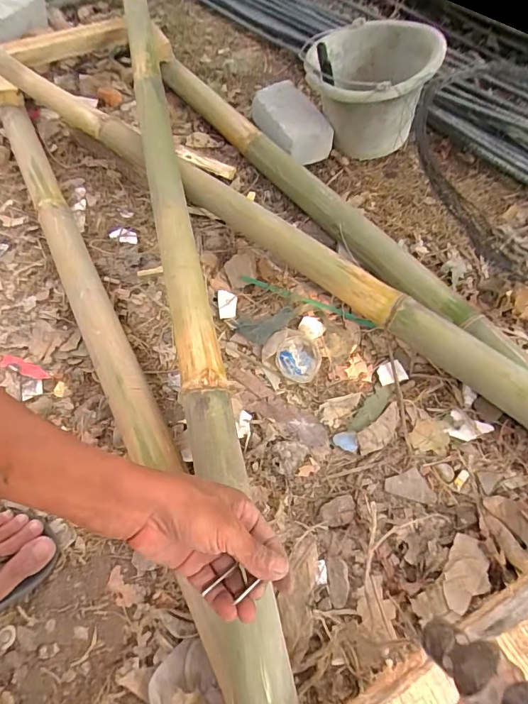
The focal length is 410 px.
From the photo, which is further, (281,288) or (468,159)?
(468,159)

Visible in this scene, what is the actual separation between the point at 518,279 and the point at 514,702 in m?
0.625

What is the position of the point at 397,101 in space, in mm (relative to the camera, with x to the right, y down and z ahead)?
(236, -443, 734)

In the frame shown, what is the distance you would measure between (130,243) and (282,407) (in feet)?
1.360

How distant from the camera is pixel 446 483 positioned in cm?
52.2

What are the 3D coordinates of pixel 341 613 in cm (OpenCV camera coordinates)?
(8.5, 28.7, 45.5)

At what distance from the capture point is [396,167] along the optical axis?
83.5 cm

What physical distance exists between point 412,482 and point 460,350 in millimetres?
182

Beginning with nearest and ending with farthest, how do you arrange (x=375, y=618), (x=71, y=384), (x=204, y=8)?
(x=375, y=618) → (x=71, y=384) → (x=204, y=8)

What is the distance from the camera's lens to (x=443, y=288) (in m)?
0.615

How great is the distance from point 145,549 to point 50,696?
26.5 centimetres

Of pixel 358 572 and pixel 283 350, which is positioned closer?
pixel 358 572

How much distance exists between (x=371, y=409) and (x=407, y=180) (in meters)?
0.502

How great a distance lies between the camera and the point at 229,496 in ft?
1.158

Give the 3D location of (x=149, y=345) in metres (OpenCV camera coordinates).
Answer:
(-0.180, -0.011, 0.650)

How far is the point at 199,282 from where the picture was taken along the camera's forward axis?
1.864 ft

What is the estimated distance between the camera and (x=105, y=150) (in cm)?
82.9

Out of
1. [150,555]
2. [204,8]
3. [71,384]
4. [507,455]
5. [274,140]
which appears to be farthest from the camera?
[204,8]

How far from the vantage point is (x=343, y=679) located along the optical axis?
42.6 cm

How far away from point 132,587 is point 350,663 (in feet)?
0.833

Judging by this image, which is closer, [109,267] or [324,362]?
[324,362]

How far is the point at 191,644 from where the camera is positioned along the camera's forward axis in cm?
43.7

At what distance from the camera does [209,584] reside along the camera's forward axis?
13.94 inches
